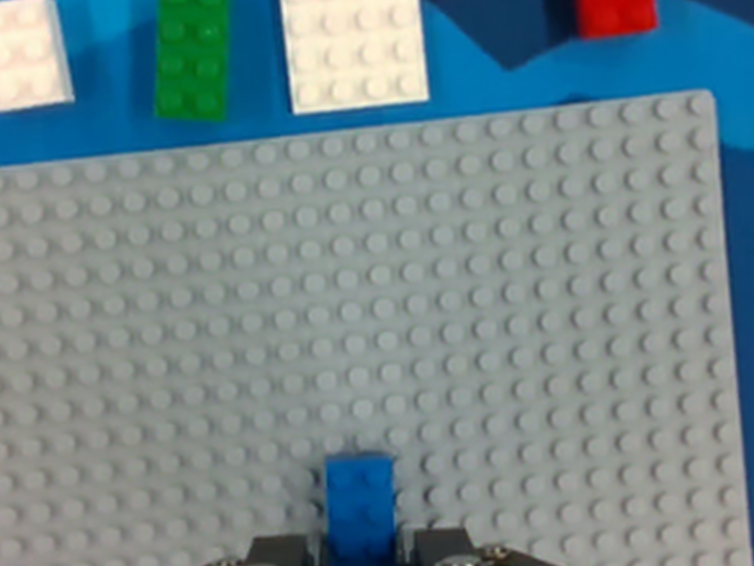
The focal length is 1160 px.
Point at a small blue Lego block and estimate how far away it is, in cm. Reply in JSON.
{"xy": [358, 472], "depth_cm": 27.4}
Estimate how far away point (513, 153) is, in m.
0.279
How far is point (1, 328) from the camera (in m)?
0.280
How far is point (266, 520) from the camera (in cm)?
28.5
